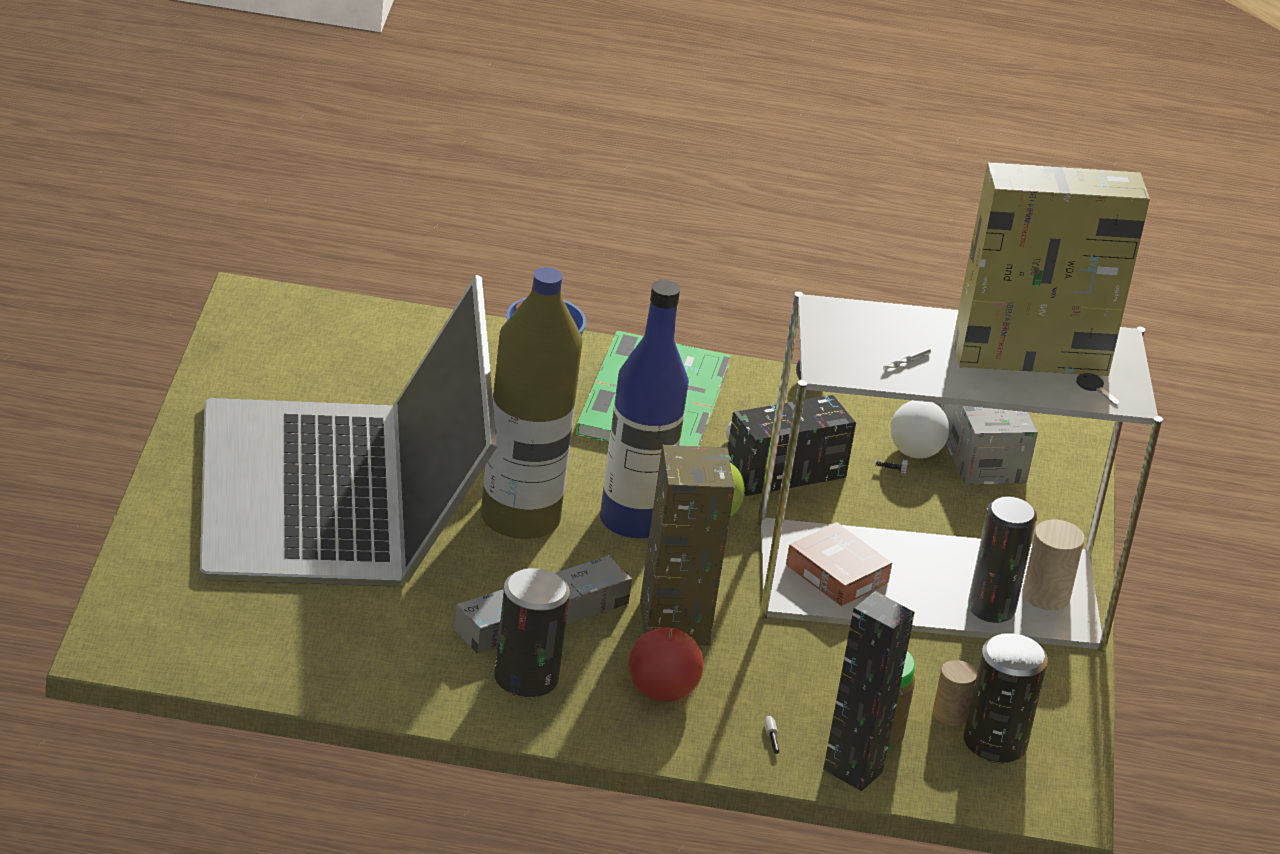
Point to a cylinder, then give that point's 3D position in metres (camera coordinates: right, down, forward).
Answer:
(1053, 564), at (0.441, 0.146, 3.594)

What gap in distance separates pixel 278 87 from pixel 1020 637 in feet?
8.646

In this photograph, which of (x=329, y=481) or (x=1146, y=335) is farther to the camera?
(x=1146, y=335)

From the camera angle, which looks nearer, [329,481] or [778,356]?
[329,481]

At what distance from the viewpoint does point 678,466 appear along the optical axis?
3.428 meters

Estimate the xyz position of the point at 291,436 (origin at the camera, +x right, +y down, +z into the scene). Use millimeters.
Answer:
(-385, 10, 3726)

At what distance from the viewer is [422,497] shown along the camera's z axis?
141.00 inches

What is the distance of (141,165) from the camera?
5.453 metres

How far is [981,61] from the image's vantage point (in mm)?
6065

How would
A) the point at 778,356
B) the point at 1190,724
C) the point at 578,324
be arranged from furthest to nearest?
the point at 778,356, the point at 1190,724, the point at 578,324

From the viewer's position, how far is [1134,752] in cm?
451.6

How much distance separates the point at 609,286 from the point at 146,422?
0.824 m

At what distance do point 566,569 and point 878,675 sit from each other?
0.419m

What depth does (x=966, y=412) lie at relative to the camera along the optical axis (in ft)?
12.495

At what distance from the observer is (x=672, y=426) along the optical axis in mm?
3591

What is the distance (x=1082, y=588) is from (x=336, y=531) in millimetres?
810

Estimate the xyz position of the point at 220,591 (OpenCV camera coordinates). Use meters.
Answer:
(-0.436, 0.171, 3.510)

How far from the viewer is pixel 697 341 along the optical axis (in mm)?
5214
